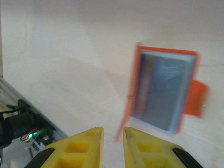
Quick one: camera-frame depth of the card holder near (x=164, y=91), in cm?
about 17.2 cm

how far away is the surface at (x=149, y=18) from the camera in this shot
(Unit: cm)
about 17.3 cm

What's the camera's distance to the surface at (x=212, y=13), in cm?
about 13.6 cm

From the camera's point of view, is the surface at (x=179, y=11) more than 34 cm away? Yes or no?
no

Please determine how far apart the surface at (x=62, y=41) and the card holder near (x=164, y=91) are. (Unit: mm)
about 225 mm

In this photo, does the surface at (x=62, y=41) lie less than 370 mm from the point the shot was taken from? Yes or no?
yes

